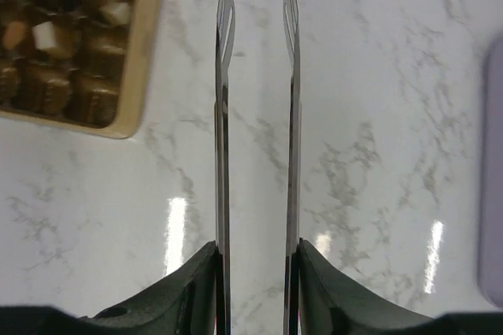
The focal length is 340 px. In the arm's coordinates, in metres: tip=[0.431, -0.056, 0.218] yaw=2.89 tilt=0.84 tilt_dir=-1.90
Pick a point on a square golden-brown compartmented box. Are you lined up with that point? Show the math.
Square golden-brown compartmented box: at (66, 61)
Where the gripper would land if lowered vertically: (243, 216)
Error right in the image ≈ -0.159 m
Error up in the image ≈ 0.144 m
Image right, in the arm's axes = (cos(yaw), sin(yaw)) = (cos(2.89), sin(2.89)) = (-0.969, 0.249)
Image up, in the arm's axes = (-sin(yaw), cos(yaw)) = (-0.249, -0.969)
Move = error right * image right + error up * image up = -0.159 * (-0.969, 0.249) + 0.144 * (-0.249, -0.969) = (0.118, -0.179) m
Target = tip + move = (0.431, -0.056) + (0.118, -0.179) = (0.549, -0.235) m
Distance to move = sqrt(0.118^2 + (-0.179)^2) = 0.214 m
Lined up (within 0.02 m)? 0.214 >= 0.02, so no
